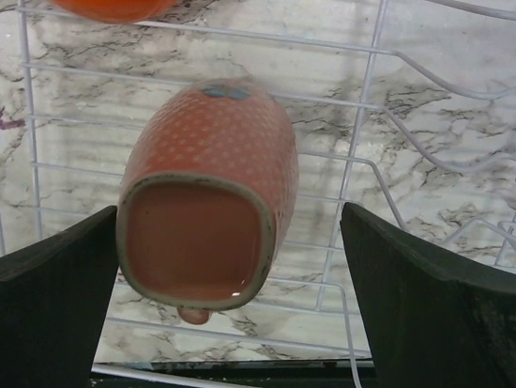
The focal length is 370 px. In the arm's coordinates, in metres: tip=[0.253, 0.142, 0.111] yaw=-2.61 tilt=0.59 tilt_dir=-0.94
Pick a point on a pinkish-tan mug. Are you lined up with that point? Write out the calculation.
Pinkish-tan mug: at (209, 186)
Where the gripper would land: (231, 214)
Error right in the picture ≈ -0.003 m
Error up in the picture ≈ 0.022 m
Picture right, in the arm's axes = (cos(yaw), sin(yaw)) = (cos(-2.61), sin(-2.61)) = (-0.862, -0.507)
Picture up, in the arm's axes = (-sin(yaw), cos(yaw)) = (0.507, -0.862)
Move = error right × picture right + error up × picture up = -0.003 × (-0.862, -0.507) + 0.022 × (0.507, -0.862) = (0.014, -0.017) m
Goal = tip + move = (0.253, 0.142) + (0.014, -0.017) = (0.267, 0.125) m
Distance to move = √(0.014² + (-0.017)²) = 0.022 m
Lined up (within 0.02 m)? 0.022 ≥ 0.02, so no
